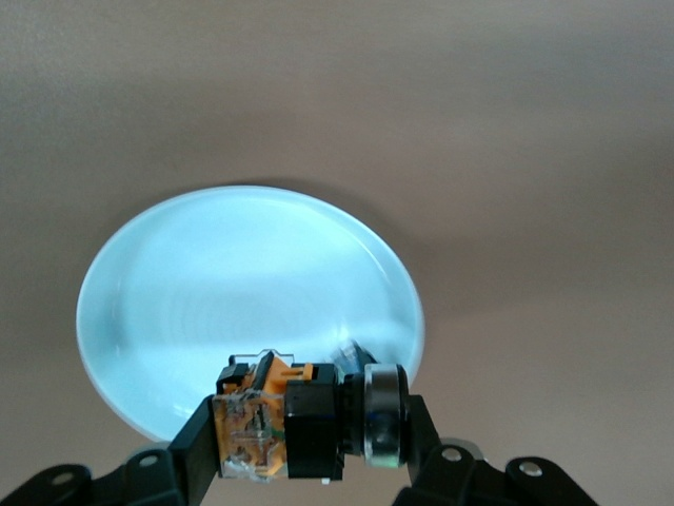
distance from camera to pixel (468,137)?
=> 20.7 centimetres
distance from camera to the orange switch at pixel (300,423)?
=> 13.1 centimetres
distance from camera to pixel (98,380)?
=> 22.9 centimetres
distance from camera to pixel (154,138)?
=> 19.4 centimetres
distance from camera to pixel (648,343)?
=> 27.9 centimetres
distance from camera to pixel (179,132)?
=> 19.4 centimetres
